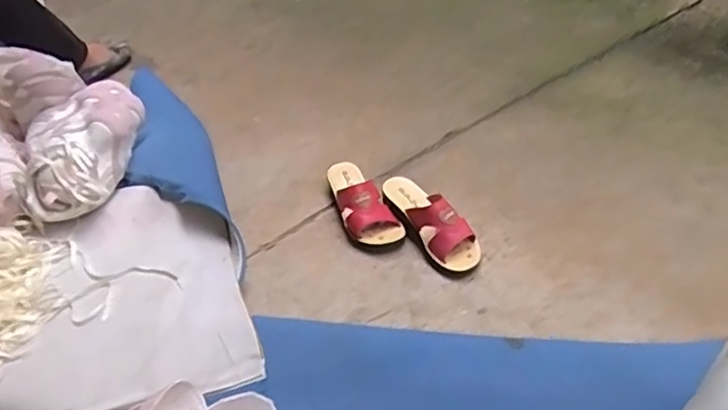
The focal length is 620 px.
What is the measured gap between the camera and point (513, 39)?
1.531m

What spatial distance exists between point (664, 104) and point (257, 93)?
0.870 metres

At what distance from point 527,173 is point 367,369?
1.775 ft

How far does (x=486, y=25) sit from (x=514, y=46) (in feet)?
0.412

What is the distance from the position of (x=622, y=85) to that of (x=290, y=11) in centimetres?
84.9

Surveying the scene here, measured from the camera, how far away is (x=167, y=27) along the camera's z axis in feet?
5.598

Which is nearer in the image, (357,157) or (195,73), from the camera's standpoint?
(357,157)

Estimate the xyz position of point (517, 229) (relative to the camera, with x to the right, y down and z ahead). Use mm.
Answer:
(262, 42, 1055)

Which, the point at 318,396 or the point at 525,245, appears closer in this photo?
the point at 318,396

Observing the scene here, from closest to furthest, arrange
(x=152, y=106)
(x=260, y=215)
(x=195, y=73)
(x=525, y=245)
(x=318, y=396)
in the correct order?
(x=318, y=396) < (x=525, y=245) < (x=260, y=215) < (x=152, y=106) < (x=195, y=73)

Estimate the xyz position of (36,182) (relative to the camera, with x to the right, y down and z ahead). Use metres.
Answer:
(-0.569, -0.039, 1.079)

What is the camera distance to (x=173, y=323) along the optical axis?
0.939 meters

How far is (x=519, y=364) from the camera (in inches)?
29.94

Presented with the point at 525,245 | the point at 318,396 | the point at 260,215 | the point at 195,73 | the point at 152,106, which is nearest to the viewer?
the point at 318,396

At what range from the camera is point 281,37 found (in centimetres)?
155.6

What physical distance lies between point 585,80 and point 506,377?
861mm

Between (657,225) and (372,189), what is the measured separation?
471mm

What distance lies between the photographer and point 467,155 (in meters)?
1.220

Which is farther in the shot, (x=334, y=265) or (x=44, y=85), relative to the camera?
(x=44, y=85)

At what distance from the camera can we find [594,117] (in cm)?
127.6

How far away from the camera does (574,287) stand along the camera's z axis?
0.952 meters

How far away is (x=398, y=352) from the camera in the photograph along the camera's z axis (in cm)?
81.9

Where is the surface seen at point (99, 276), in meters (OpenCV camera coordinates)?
(-0.435, 0.117, 1.019)
